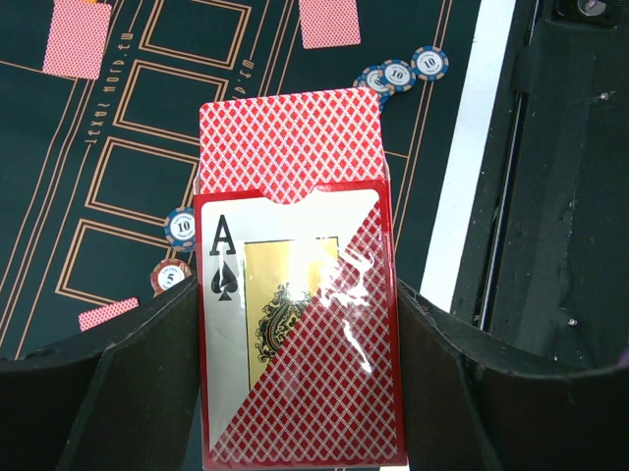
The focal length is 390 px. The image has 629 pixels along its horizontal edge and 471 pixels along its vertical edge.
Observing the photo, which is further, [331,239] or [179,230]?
[179,230]

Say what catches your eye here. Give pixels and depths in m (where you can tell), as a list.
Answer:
- reddish chip (172, 277)
- blue-edged chips (397, 73): 0.407 m
- card box (295, 392): 0.119 m

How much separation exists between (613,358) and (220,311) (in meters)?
0.41

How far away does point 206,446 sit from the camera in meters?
0.07

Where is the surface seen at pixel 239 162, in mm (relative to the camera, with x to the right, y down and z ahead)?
(-25, -26, 132)

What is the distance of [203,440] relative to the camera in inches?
2.58

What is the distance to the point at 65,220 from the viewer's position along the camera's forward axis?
396 mm

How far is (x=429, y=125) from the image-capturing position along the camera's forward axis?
0.41 metres

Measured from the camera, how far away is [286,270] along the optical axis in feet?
0.41

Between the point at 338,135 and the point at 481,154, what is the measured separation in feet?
1.07

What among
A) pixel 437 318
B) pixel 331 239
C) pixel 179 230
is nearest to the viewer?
pixel 437 318

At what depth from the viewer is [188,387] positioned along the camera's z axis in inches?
2.10

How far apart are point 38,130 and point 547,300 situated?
55.6 cm

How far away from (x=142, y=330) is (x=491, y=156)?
404mm

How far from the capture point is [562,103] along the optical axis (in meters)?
0.41

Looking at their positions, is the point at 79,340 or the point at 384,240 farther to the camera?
the point at 384,240

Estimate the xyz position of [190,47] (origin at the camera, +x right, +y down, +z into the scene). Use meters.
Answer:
(-0.134, -0.212, 0.421)

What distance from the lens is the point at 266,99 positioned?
5.32 inches
